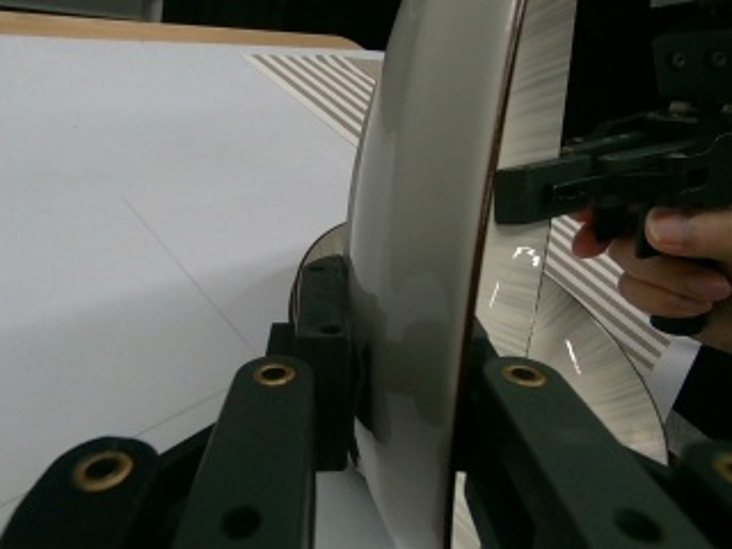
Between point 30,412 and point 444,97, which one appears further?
point 30,412

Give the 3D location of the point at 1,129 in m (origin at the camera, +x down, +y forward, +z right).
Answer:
(-0.086, 0.271, -0.215)

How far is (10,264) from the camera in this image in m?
0.208

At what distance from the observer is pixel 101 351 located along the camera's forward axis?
19.8 cm

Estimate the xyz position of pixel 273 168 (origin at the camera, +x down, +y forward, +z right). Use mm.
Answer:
(-77, 354, -68)

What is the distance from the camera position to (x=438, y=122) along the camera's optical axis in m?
0.067

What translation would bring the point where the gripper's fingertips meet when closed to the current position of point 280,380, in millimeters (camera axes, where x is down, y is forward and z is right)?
(9, -42, -12)

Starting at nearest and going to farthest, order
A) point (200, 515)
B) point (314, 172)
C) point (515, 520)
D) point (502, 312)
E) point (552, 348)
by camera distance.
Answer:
point (200, 515) < point (515, 520) < point (502, 312) < point (552, 348) < point (314, 172)

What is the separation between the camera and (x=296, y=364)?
75mm

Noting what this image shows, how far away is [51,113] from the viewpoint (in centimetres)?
30.1

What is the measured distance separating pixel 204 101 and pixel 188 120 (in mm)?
37

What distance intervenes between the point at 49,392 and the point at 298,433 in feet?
0.536

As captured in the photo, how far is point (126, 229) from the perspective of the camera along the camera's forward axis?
0.253 metres

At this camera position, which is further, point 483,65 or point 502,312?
point 502,312

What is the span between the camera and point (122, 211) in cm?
26.1

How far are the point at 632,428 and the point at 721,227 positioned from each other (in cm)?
9.8

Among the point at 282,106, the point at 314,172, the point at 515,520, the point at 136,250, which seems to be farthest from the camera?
the point at 282,106

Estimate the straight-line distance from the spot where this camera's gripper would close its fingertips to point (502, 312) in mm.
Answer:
111

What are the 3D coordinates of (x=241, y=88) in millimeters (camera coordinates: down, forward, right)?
(-166, 431, -111)

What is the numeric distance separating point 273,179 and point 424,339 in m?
0.290

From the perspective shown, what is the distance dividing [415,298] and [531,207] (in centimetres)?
15.1

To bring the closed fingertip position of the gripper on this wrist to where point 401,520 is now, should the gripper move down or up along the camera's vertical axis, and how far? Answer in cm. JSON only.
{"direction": "down", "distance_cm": 3.5}

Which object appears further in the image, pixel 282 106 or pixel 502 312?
pixel 282 106

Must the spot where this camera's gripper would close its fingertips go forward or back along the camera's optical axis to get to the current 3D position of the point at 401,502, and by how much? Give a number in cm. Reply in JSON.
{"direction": "back", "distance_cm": 3.0}

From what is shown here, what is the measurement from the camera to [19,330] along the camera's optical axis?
188 mm

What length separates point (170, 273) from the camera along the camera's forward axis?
24.4 cm
